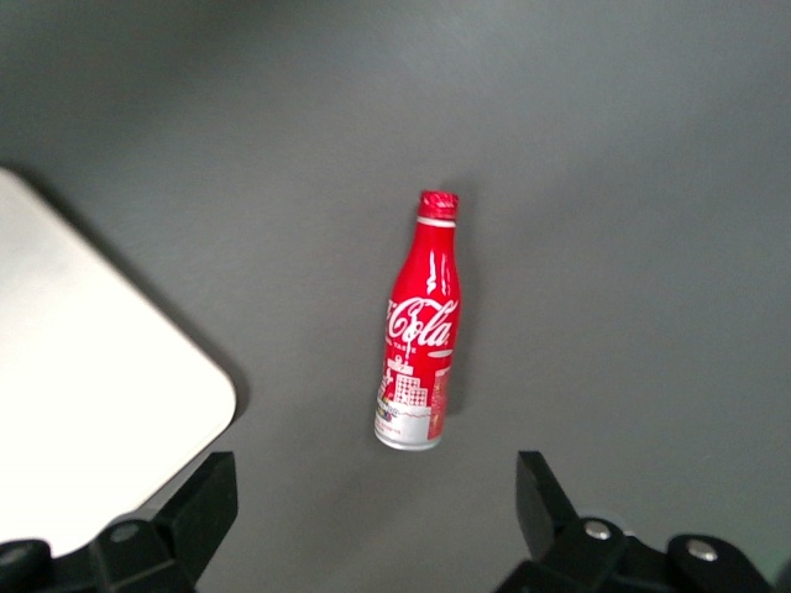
The tray at (x=85, y=371) doesn't move. Which way, right or left, does the bottle at (x=422, y=334) need to travel in the image to reach it?
Left
From this view, does the bottle at (x=422, y=334) appear narrower than 0.8in? (yes/no)
No
